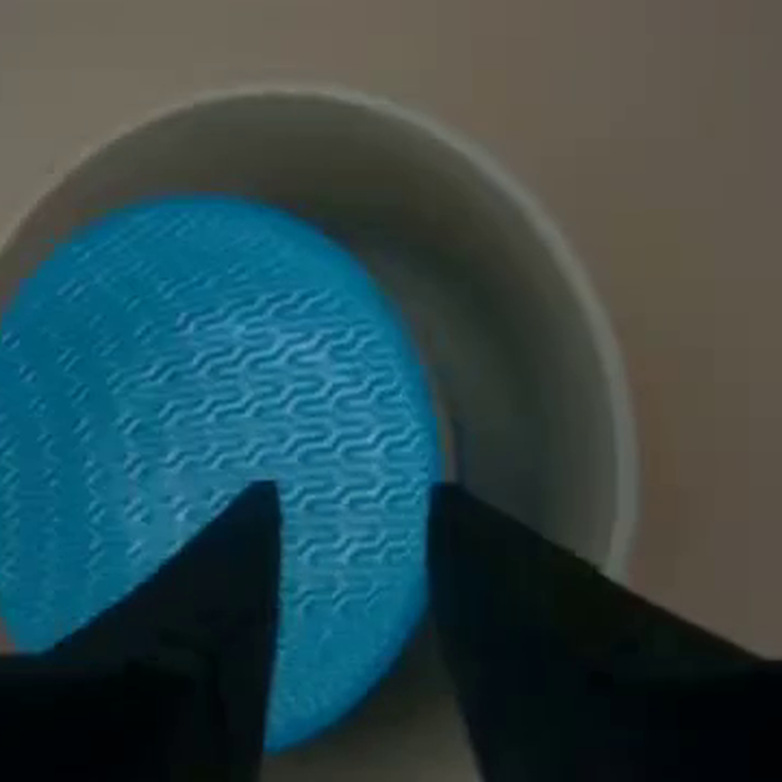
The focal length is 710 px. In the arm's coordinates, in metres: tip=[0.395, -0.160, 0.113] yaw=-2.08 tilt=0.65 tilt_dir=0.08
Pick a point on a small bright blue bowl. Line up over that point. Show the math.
Small bright blue bowl: pixel (190, 413)
Spot straight below the gripper: (394, 521)
Error right in the picture ≈ -0.040 m
Error up in the picture ≈ 0.021 m
Picture right, in the arm's axes = (cos(yaw), sin(yaw)) = (cos(-2.08), sin(-2.08)) = (-0.487, -0.873)
Picture up, in the arm's axes = (-sin(yaw), cos(yaw)) = (0.873, -0.487)
Move = error right × picture right + error up × picture up = -0.040 × (-0.487, -0.873) + 0.021 × (0.873, -0.487) = (0.038, 0.025) m
Target = tip + move = (0.395, -0.160) + (0.038, 0.025) = (0.433, -0.135) m
Length of the move = √(0.038² + 0.025²) = 0.045 m
Lined up already (within 0.02 m)? 0.045 ≥ 0.02, so no
